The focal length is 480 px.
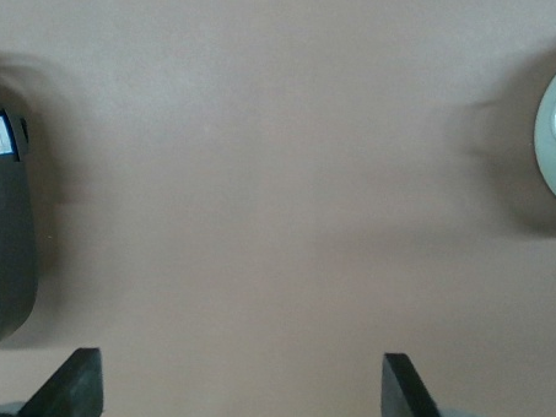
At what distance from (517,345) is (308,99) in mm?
457

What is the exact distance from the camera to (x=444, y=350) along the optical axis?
2.248ft

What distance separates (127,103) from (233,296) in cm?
29.9

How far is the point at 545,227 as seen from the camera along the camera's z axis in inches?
25.56

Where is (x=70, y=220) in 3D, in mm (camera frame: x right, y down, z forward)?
(-286, 16, 650)

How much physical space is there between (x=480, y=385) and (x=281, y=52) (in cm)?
55.0

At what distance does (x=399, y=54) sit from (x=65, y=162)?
463 mm

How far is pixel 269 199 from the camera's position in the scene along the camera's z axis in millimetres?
643

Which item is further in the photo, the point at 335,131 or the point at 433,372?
the point at 433,372

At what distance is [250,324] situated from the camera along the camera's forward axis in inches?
26.74

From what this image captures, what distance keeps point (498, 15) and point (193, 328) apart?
0.583m

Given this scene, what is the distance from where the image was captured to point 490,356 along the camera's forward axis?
0.687m

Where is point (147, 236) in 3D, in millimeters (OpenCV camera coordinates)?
(-179, 38, 654)

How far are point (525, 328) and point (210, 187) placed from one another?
0.487 metres

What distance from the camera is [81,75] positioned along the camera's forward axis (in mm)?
612

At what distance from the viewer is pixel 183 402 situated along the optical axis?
2.311 feet

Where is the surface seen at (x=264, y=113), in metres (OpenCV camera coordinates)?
(-0.018, -0.125, 0.621)

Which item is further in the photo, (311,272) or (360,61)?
(311,272)

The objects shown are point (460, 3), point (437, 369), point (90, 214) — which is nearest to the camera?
point (460, 3)

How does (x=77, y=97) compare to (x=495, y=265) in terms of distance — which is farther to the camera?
(x=495, y=265)

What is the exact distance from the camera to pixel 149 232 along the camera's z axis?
0.654 m

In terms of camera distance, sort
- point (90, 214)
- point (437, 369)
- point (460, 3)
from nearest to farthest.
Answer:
1. point (460, 3)
2. point (90, 214)
3. point (437, 369)

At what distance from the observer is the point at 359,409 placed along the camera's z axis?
70.5cm
